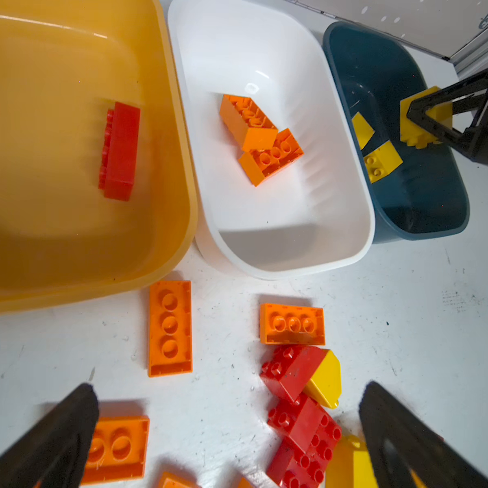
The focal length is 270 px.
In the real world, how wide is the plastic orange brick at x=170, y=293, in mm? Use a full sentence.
The plastic orange brick at x=170, y=293 has a width of 31 millimetres.

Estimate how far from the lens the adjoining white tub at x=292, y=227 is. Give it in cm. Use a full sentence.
The z-distance from the camera to the adjoining white tub at x=292, y=227 is 28.8 centimetres.

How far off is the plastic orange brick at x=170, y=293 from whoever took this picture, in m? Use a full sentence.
The plastic orange brick at x=170, y=293 has a depth from the camera of 0.213 metres.

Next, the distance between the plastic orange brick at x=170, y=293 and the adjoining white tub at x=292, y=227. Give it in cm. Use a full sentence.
The adjoining white tub at x=292, y=227 lies at a distance from the plastic orange brick at x=170, y=293 of about 14.4 centimetres.

